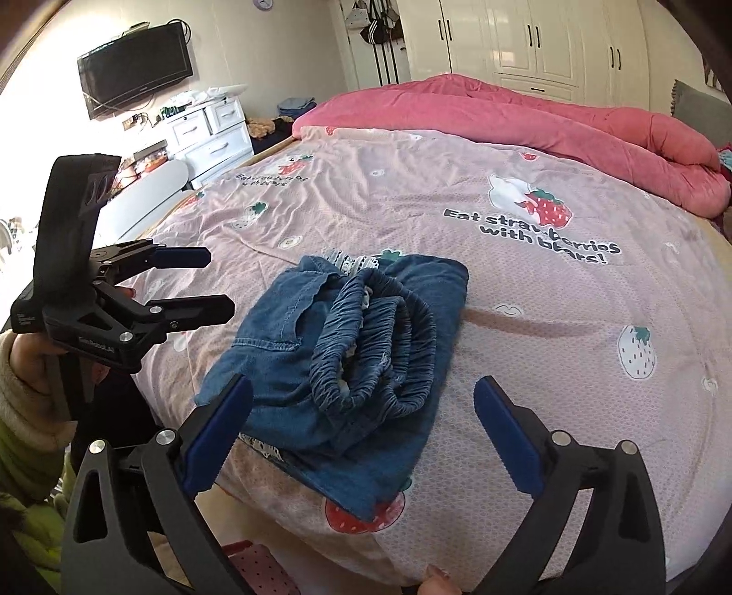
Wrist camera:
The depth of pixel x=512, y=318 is 9.3 inches.
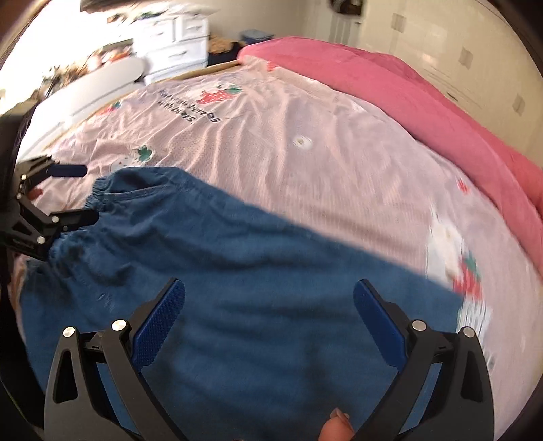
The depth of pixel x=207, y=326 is 5.1 inches.
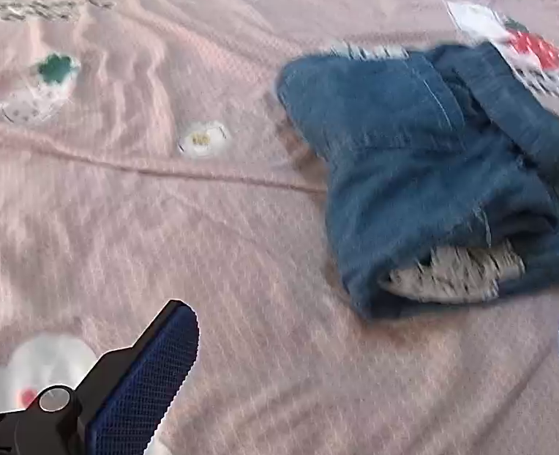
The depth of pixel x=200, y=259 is 8.9 inches.
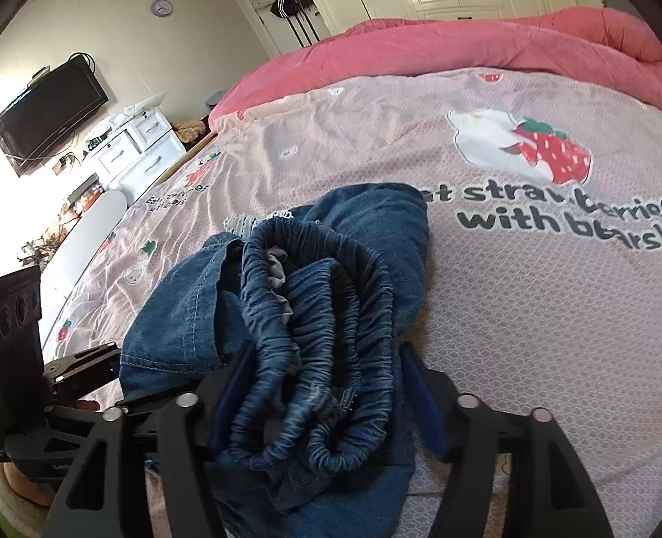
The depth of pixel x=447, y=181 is 7.9 inches.
